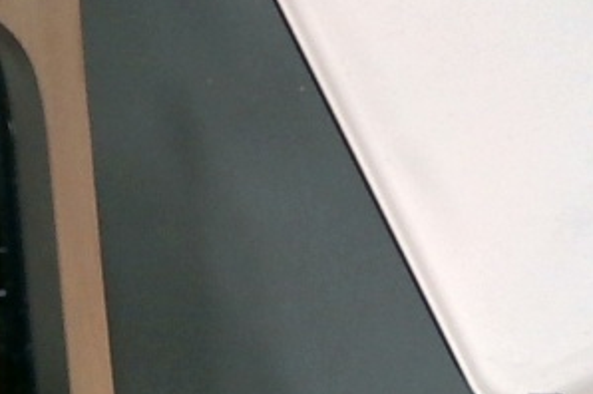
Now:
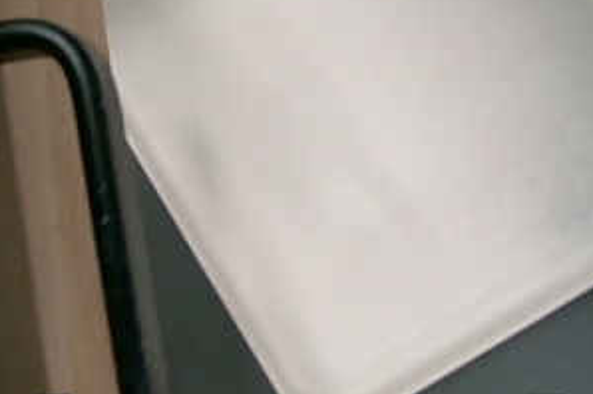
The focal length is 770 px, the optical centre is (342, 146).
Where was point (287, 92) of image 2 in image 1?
[505, 42]
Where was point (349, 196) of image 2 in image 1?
[566, 167]
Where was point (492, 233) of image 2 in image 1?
out of view
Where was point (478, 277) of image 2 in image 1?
out of view
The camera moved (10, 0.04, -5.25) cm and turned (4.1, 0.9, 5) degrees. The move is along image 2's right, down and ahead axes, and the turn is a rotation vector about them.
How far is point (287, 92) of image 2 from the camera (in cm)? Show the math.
Same point in image 1: (505, 42)
Lens distortion: small
With the camera's turn undone = (505, 42) rotated by (-4.1, -0.9, -5) degrees = (484, 85)
Shift in x = 484 - 287 = 197 px
Pixels from centre = 484 - 342 = 142 px
Depth = (focal length * move right - pixels from centre * move ahead) / shift = (770 * 10 - 142 * (-5.25)) / 197 = (7700 - (-745.5)) / 197 = 8445.5 / 197 = 42.9 cm
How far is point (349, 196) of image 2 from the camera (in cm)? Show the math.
Same point in image 1: (566, 167)
Lens distortion: small
With the camera's turn undone = (566, 167) rotated by (-4.1, -0.9, -5) degrees = (557, 203)
Shift in x = 557 - 349 = 208 px
Pixels from centre = 557 - 342 = 215 px
Depth = (focal length * move right - pixels from centre * move ahead) / shift = (770 * 10 - 215 * (-5.25)) / 208 = (7700 - (-1128.75)) / 208 = 8828.75 / 208 = 42.4 cm
